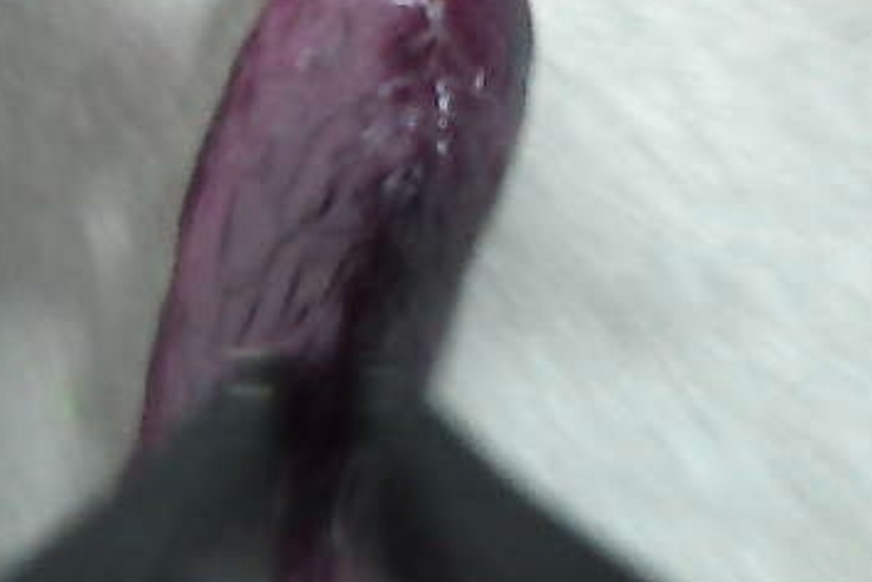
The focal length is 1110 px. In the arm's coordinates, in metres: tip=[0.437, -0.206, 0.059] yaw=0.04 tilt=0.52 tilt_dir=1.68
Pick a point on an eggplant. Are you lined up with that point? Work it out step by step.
Eggplant: at (350, 190)
Spot straight below the gripper: (317, 391)
Offset right in the image: about 0.004 m
Offset up in the image: about 0.025 m
Image right, in the arm's axes = (cos(yaw), sin(yaw)) = (cos(0.04), sin(0.04)) = (0.999, 0.040)
Image up, in the arm's axes = (-sin(yaw), cos(yaw)) = (-0.040, 0.999)
Move = offset right * image right + offset up * image up = 0.004 * (0.999, 0.040) + 0.025 * (-0.040, 0.999) = (0.003, 0.025) m
New position = tip + move = (0.437, -0.206) + (0.003, 0.025) = (0.440, -0.181) m
Length of the move = sqrt(0.003^2 + 0.025^2) = 0.025 m
Lined up (within 0.02 m)? 0.025 >= 0.02, so no
